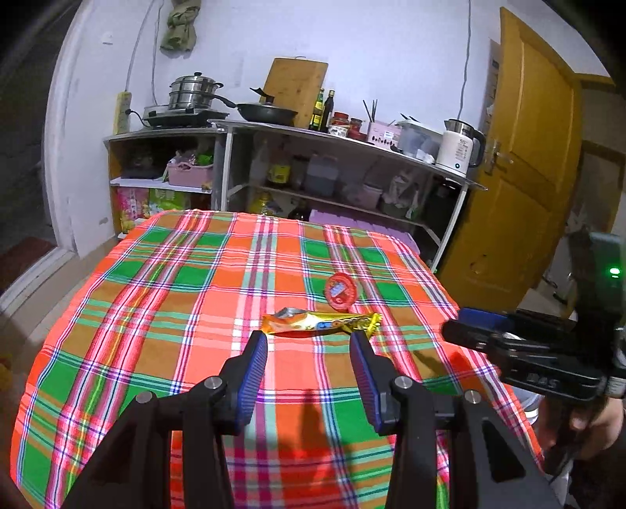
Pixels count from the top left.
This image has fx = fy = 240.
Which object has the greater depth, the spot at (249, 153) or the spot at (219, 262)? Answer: spot at (249, 153)
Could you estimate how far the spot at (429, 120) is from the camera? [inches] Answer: 41.1
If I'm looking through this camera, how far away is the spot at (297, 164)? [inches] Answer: 45.5
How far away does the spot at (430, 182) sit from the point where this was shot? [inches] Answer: 46.9
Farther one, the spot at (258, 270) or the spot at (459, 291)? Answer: spot at (459, 291)
